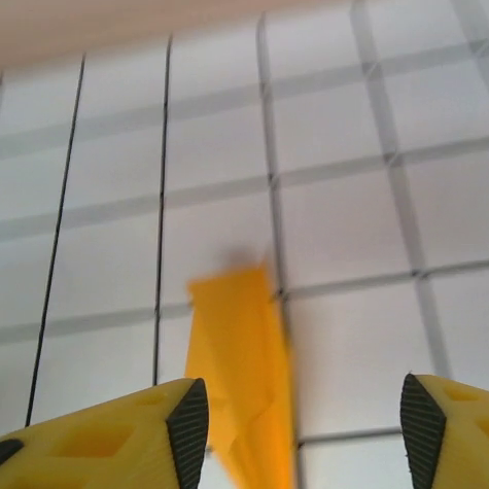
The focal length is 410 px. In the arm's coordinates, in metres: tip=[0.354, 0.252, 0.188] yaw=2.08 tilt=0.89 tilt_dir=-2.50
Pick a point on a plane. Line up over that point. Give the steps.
Plane: at (240, 357)
Where the gripper would land: (353, 415)
Offset right in the image ≈ -0.072 m
Offset up in the image ≈ 0.038 m
Image right, in the arm's axes = (cos(yaw), sin(yaw)) = (cos(2.08), sin(2.08)) = (-0.487, 0.873)
Image up, in the arm's axes = (-sin(yaw), cos(yaw)) = (-0.873, -0.487)
Move = offset right · image right + offset up · image up = -0.072 · (-0.487, 0.873) + 0.038 · (-0.873, -0.487) = (0.002, -0.081) m
Goal = tip + move = (0.354, 0.252) + (0.002, -0.081) = (0.356, 0.171) m
Length of the move = √(0.002² + (-0.081)²) = 0.081 m
Lined up before moving (within 0.02 m)? 0.081 ≥ 0.02, so no
